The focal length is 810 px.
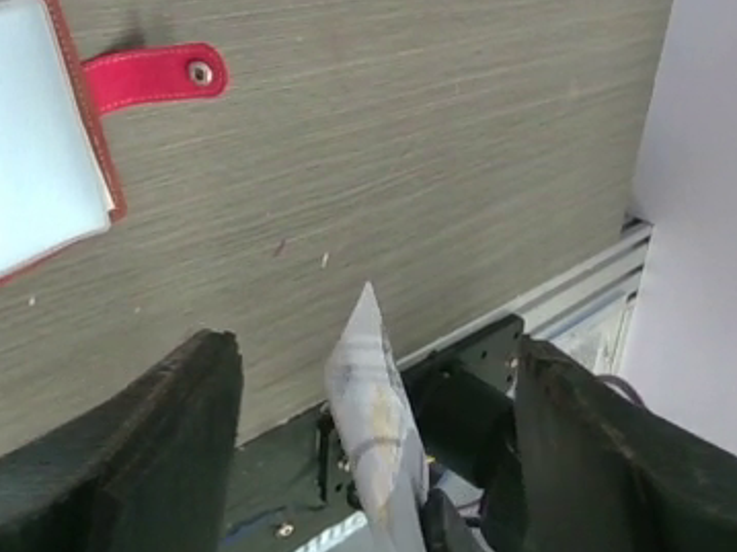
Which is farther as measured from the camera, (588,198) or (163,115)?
(588,198)

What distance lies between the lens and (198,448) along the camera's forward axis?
114mm

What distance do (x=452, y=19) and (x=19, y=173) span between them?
0.24 meters

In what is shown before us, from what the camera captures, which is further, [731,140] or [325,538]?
[731,140]

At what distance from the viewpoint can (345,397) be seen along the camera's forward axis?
0.18 m

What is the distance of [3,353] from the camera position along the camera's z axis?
0.32m

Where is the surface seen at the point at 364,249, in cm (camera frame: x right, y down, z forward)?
(-0.2, -1.5, 45.2)

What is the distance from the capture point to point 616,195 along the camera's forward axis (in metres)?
0.66

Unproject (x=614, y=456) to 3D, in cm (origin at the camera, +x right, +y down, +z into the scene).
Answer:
(2.6, 1.9, 8.5)

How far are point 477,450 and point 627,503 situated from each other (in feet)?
1.42

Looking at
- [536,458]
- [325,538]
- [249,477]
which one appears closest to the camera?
[536,458]

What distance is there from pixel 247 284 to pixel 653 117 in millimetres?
447

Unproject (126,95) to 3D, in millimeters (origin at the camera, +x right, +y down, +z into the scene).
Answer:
(-91, -68, 303)

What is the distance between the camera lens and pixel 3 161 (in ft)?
0.90

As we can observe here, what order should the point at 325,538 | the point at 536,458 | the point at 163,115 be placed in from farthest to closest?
the point at 325,538 → the point at 163,115 → the point at 536,458

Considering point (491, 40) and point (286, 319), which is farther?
point (491, 40)

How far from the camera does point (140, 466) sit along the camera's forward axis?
88mm

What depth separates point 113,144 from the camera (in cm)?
31.5

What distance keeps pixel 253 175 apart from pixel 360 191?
0.248 ft

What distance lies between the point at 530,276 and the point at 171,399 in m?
0.53

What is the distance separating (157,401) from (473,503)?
1.772 feet

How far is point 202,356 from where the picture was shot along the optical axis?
0.12m

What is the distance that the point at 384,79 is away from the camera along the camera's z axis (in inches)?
16.05
